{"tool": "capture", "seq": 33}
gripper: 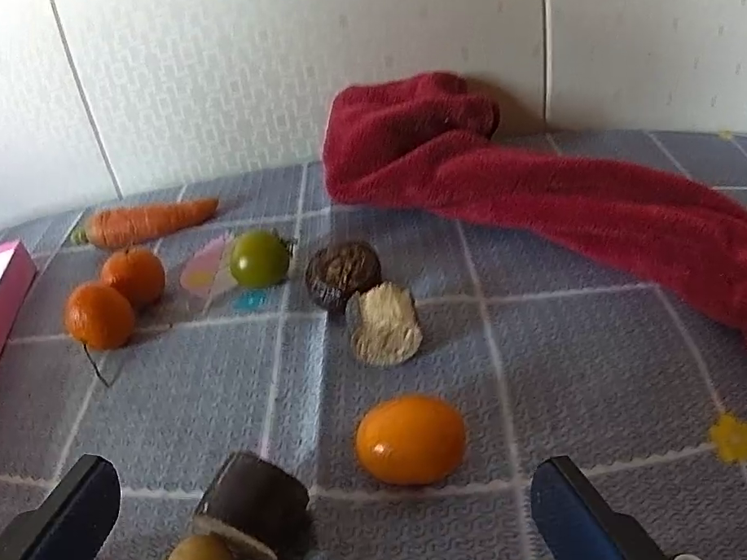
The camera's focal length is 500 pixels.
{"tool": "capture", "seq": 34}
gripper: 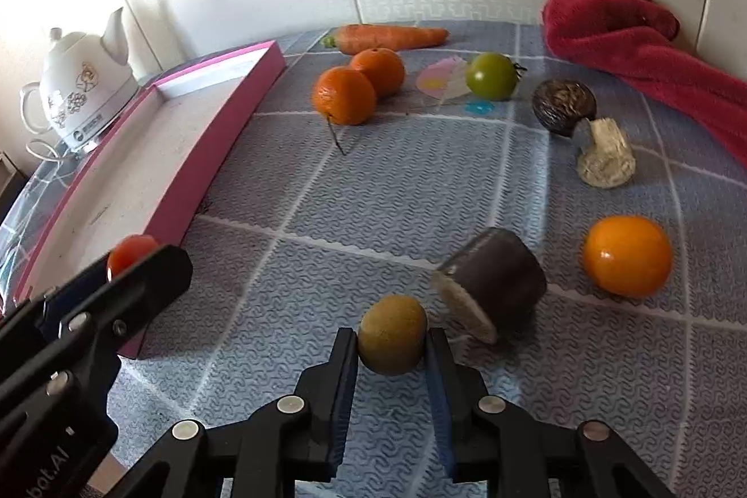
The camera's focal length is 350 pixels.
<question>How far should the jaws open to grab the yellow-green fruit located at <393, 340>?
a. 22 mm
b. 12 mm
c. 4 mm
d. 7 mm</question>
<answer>a</answer>
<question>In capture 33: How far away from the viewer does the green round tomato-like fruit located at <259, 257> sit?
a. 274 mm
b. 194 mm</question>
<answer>a</answer>
